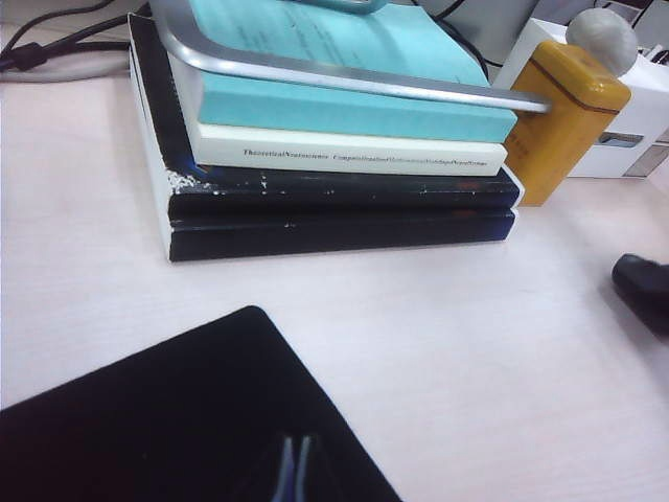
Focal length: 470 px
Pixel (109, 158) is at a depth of 33.8 cm.
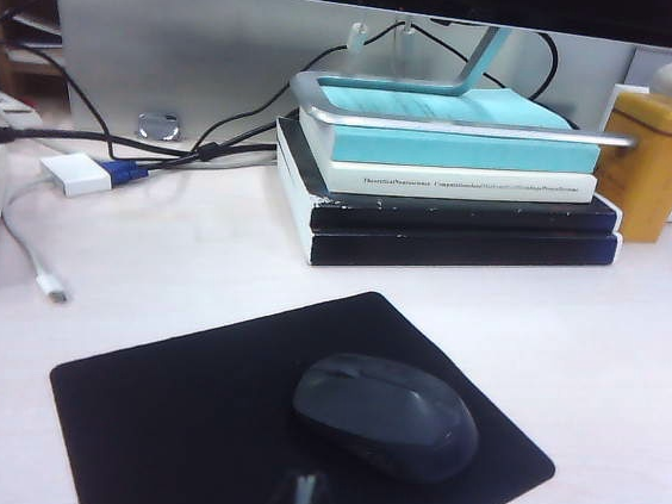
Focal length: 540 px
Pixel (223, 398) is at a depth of 29.8 cm.
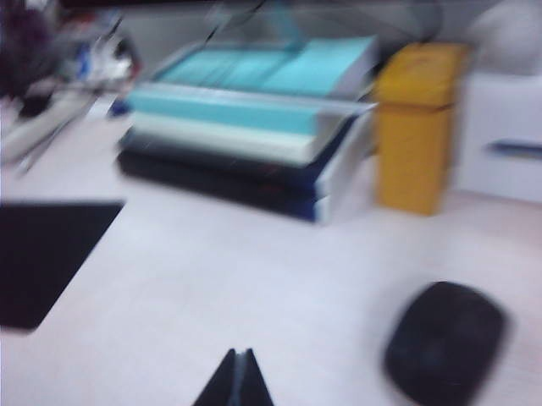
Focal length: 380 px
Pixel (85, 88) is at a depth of 76.2 cm.
